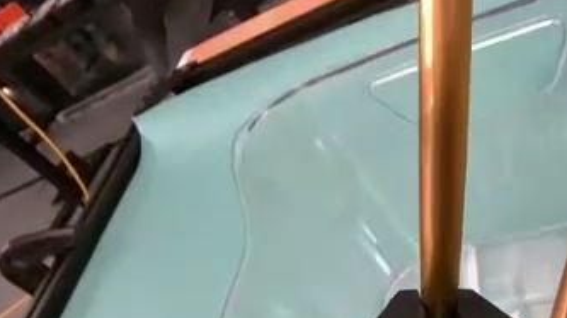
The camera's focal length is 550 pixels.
How far from the camera would you say the surface at <375, 106> is in m? Number only.
0.224
Using depth, how far is the copper-gold utensil at <443, 126> from the surface at <360, 177> in m? Number only.
0.183
Compute the depth of the surface at <360, 177> in camera coordinates. I need it in m. Number only.
0.260
